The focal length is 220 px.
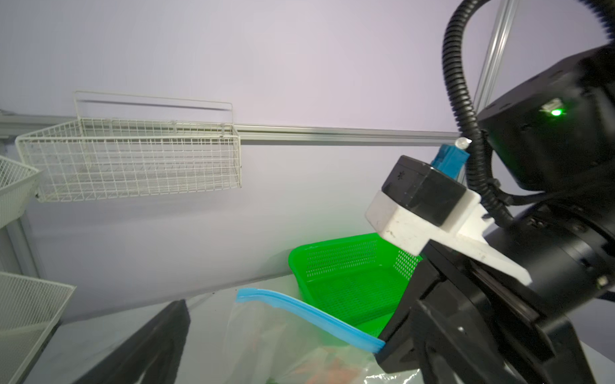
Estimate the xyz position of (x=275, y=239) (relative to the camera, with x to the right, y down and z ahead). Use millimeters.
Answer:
(-92, 127, 641)

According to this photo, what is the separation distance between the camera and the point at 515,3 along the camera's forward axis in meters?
0.639

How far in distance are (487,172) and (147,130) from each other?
20.25 inches

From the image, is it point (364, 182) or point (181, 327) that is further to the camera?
point (364, 182)

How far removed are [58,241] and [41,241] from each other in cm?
2.4

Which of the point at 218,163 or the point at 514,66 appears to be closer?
the point at 218,163

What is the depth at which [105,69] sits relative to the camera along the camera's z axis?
1.276 feet

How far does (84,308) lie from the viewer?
0.505m

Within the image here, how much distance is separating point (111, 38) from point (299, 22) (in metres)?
0.351

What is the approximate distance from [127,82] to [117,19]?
0.313 feet

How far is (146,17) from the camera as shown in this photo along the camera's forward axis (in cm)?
38.5

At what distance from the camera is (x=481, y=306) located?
140 millimetres

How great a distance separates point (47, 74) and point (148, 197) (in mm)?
251

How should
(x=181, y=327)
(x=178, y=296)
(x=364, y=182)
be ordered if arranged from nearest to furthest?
(x=181, y=327)
(x=178, y=296)
(x=364, y=182)

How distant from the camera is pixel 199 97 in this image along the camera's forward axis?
1.492 feet

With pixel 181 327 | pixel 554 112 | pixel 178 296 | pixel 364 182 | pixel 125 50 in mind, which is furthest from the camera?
pixel 364 182

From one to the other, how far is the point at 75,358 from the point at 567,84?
72.6 centimetres

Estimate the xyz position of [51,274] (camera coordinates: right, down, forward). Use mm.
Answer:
(-541, 163, 463)

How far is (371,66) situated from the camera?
57.5 cm

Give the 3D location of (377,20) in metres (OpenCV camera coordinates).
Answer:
(0.170, -0.388, 0.542)

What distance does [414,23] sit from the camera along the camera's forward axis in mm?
582

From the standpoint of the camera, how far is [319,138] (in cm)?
56.6

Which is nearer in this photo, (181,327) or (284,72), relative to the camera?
(181,327)
